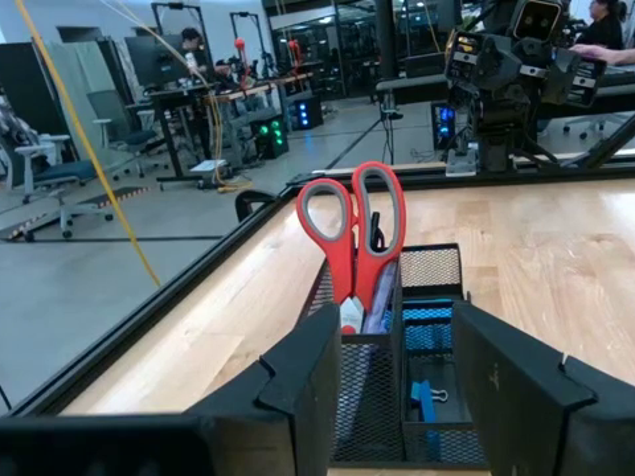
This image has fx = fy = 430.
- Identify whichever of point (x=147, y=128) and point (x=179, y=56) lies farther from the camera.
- Of the pair point (x=147, y=128) and point (x=179, y=56), the one farther out is point (x=147, y=128).
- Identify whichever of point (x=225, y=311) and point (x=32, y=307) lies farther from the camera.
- Of the pair point (x=225, y=311) and point (x=32, y=307), the one farther out is point (x=32, y=307).
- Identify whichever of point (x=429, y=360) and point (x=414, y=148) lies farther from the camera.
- Of the pair point (x=429, y=360) and point (x=414, y=148), the one farther out is point (x=414, y=148).
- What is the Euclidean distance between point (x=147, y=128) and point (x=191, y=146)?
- The distance separating point (x=147, y=128) and point (x=191, y=146) is roughly 2.4 feet.
